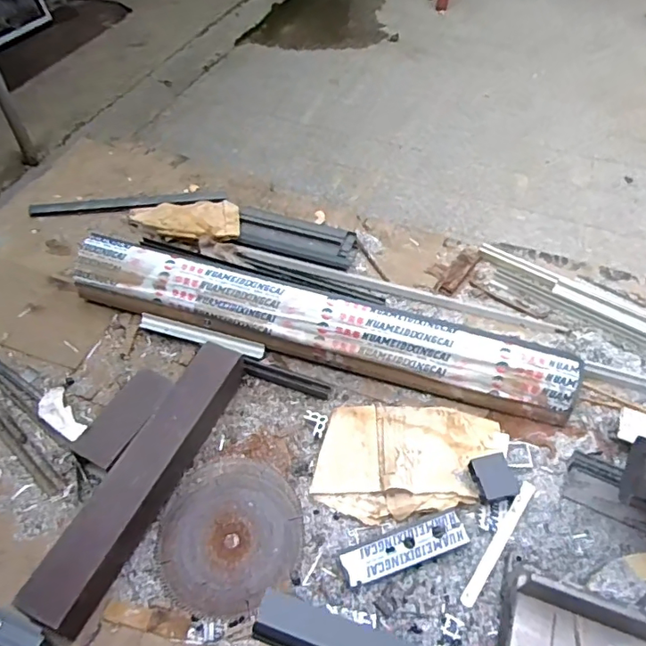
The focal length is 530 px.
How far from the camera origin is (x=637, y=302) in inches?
47.11

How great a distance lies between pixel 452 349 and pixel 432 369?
0.053 m

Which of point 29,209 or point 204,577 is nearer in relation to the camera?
point 204,577

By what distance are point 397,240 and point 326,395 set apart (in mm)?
473

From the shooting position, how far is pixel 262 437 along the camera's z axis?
3.382 ft

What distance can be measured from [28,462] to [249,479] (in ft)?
1.301

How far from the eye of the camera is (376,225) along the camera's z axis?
137.4cm

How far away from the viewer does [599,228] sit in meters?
2.497

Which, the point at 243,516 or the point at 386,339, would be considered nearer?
the point at 243,516

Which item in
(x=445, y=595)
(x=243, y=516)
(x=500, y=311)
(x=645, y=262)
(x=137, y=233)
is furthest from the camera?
(x=645, y=262)

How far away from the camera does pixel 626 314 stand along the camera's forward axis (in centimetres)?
117.0

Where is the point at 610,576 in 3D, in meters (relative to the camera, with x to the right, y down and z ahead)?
(0.428, 0.376, 0.780)

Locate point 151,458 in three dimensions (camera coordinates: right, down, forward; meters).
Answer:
(-0.289, 0.228, 0.901)

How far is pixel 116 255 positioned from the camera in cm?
114.3

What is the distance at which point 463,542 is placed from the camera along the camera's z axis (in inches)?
34.30

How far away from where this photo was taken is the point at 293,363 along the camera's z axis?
3.671 feet

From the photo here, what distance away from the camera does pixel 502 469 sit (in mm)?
937

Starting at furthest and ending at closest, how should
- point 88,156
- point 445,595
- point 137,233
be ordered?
point 88,156
point 137,233
point 445,595

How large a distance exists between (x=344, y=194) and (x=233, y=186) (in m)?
1.196

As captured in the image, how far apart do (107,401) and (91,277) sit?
271 mm

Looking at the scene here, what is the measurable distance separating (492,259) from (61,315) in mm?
981

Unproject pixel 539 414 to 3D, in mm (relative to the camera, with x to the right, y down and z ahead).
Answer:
(413, 175, 1006)
